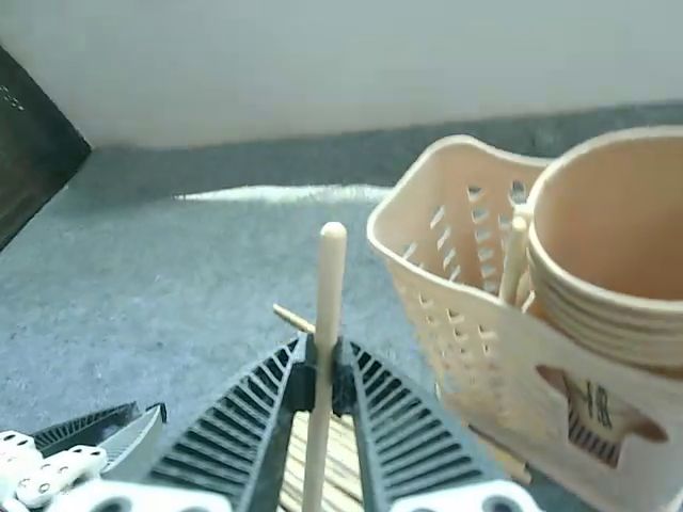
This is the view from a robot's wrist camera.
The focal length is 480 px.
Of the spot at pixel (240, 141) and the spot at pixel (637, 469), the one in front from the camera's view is the spot at pixel (637, 469).
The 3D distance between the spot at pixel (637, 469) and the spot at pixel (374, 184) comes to 13.4 in.
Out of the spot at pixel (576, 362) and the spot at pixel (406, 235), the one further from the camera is the spot at pixel (406, 235).
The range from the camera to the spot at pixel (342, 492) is 11.6 in.
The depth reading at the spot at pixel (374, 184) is 19.1 in.
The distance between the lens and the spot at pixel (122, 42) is 22.1 in.
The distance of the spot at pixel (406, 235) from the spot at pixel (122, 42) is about 19.6 in.
